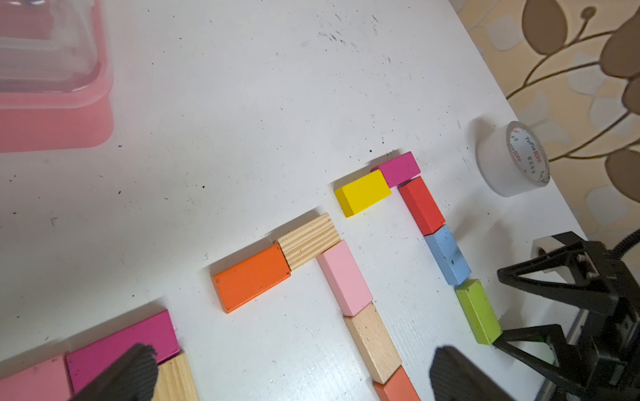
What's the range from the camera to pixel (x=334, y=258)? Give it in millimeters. Looks like 270 millimeters.
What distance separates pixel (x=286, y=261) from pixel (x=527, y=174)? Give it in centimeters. Around 37.0 centimeters, point to point.
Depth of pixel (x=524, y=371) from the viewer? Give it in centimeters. About 36.8 centimeters from the camera.
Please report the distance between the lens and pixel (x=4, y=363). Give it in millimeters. Depth: 158 millimeters.
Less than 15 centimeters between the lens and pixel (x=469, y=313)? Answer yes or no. no
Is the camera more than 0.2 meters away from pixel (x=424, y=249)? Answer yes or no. yes
